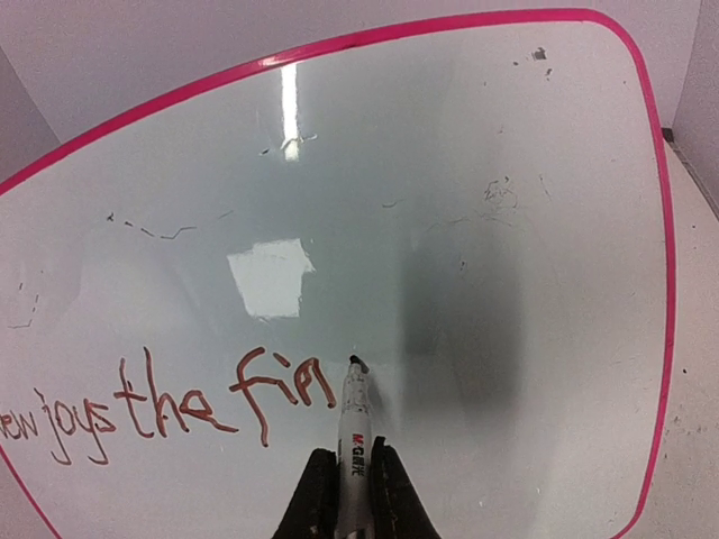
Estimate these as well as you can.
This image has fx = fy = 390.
Tell me the distance between the marker at pixel column 356, row 410 and the point at column 165, row 319. (Unit: cm)
Answer:
Looks like 8.4 cm.
Along the viewing direction, how far away is the marker at pixel column 356, row 410? (Unit: cm)
Answer:
It's 11.0 cm away.
Which is at less depth: the point at column 583, row 137 or the point at column 337, row 418?
Answer:
The point at column 583, row 137 is closest.
Camera distance of the point at column 564, row 284? (Unit: cm)
Answer:
About 13.6 cm.
What's the distance from my viewpoint to the point at column 408, row 107? (Unit: cm)
Answer:
I'd say 12.3 cm.
Determine whether the point at column 384, row 155 is positioned at a distance of less than 20 cm from the camera.
Answer:
Yes.
distance from camera to the point at column 26, row 184? (Unit: cm)
Answer:
The camera is 13.4 cm from the point at column 26, row 184.
